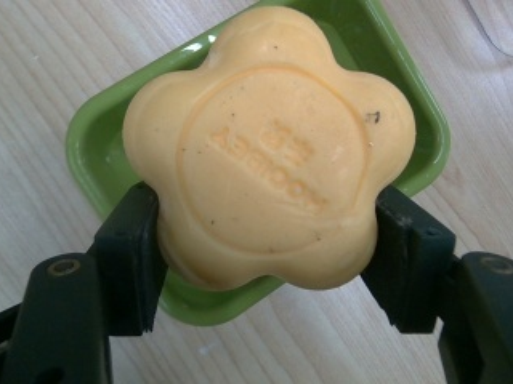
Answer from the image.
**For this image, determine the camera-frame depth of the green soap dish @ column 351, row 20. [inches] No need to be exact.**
Approx. 5 in

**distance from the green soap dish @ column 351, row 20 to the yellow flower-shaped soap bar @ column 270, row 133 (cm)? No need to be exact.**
Approx. 8 cm

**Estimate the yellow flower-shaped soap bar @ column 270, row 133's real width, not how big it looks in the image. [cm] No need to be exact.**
Approx. 6 cm

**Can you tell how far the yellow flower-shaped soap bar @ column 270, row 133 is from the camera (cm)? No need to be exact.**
Approx. 7 cm

